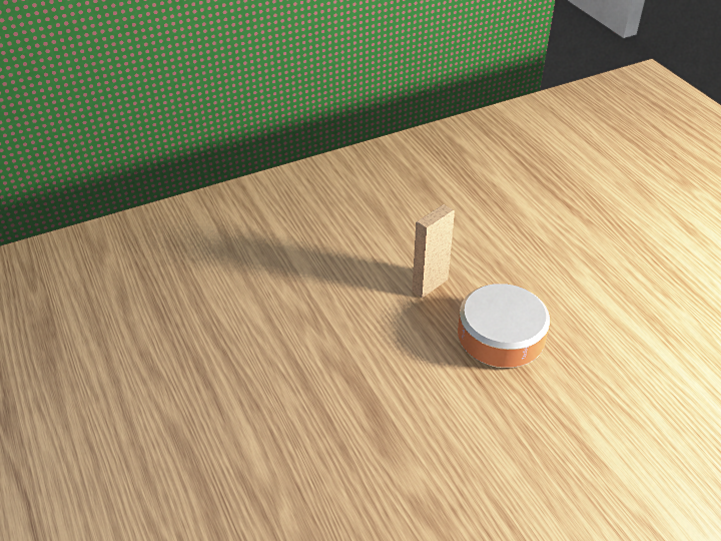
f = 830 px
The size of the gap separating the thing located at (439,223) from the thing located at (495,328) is 4.7cm.
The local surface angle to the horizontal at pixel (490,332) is 0°.
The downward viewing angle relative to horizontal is 44°.
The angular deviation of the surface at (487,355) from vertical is 0°.
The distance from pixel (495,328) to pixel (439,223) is 11.3cm.
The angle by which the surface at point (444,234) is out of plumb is 0°.
